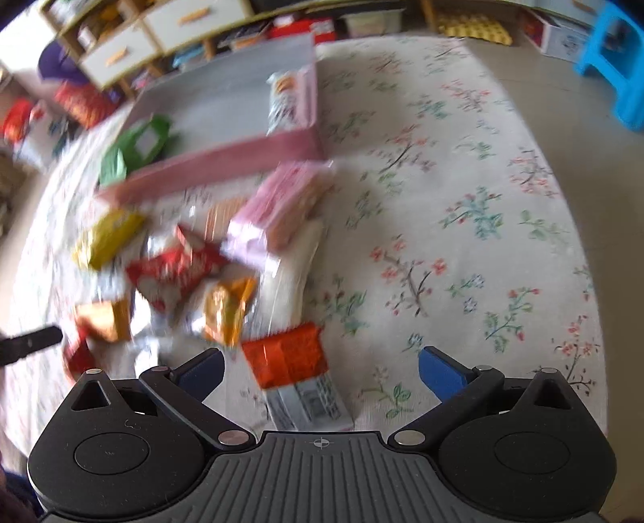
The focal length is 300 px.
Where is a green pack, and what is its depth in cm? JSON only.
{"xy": [139, 144], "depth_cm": 25.2}
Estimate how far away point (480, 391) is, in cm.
7.2
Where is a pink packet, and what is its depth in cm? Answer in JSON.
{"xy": [265, 225], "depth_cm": 18.6}
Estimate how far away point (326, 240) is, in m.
0.217
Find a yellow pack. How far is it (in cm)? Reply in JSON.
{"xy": [99, 244], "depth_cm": 22.5}
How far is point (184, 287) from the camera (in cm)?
21.1
